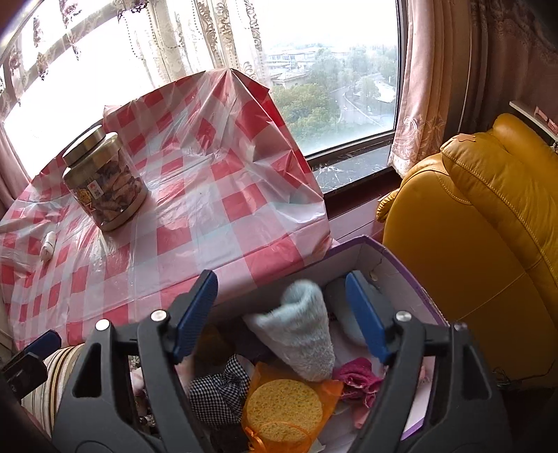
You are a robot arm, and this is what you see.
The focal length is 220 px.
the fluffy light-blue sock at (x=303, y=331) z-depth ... 7 inches
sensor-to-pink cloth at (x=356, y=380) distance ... 7 inches
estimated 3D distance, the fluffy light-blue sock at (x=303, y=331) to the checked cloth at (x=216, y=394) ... 5 inches
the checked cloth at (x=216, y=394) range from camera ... 7 inches
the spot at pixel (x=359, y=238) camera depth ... 10 inches
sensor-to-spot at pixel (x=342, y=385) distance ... 6 inches
